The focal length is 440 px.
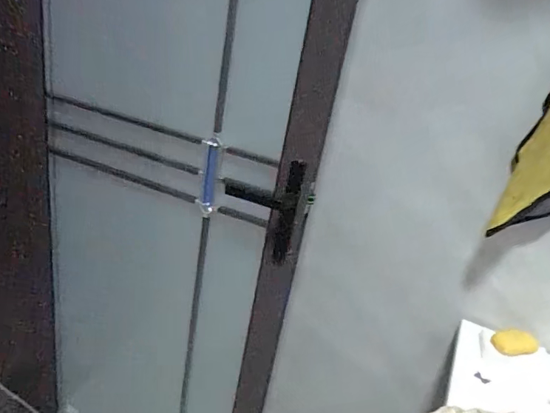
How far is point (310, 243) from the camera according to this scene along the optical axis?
40.81 inches

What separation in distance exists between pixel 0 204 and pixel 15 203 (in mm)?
43

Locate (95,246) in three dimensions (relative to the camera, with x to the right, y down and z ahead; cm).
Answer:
(-42.3, 9.5, 104.2)

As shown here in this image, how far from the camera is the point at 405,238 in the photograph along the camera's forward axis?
980 millimetres

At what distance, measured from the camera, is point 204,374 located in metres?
1.176

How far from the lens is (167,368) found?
3.938 ft

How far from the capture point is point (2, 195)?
3.340 feet

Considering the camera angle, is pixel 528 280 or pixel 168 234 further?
pixel 168 234

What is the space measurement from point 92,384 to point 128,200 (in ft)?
2.103

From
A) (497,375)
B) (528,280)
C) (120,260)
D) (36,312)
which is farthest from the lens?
(36,312)

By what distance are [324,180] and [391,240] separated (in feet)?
0.683

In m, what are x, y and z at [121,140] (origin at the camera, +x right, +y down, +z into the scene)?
(-0.302, -0.129, 0.870)

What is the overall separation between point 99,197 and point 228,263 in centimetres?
30.8

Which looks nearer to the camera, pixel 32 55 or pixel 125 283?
pixel 32 55

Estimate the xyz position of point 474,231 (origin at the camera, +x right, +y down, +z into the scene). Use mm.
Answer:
(421, 52, 929)

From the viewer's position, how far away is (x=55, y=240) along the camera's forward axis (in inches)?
41.64

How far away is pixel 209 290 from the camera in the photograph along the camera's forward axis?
3.472 feet

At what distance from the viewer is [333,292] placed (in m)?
1.080

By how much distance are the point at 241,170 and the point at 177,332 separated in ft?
1.859

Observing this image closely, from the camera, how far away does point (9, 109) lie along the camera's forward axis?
0.893 m

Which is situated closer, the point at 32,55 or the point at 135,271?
the point at 32,55

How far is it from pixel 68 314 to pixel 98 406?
287 millimetres

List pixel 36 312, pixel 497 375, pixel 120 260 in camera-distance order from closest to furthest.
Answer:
pixel 497 375 < pixel 120 260 < pixel 36 312
